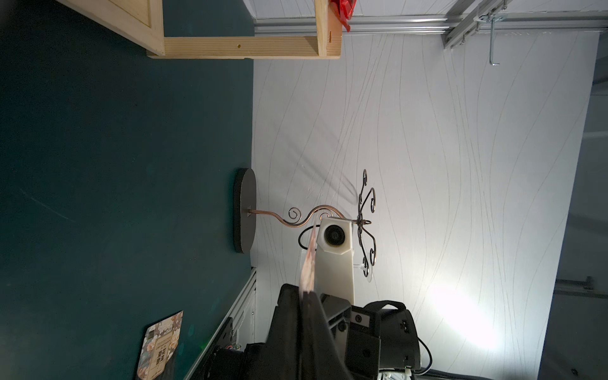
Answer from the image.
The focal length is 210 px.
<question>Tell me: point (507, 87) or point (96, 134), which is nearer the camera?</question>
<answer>point (96, 134)</answer>
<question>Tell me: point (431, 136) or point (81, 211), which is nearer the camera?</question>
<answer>point (81, 211)</answer>
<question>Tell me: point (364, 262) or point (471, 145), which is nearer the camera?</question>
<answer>point (364, 262)</answer>
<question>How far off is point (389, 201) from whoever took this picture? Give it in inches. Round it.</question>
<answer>27 in</answer>
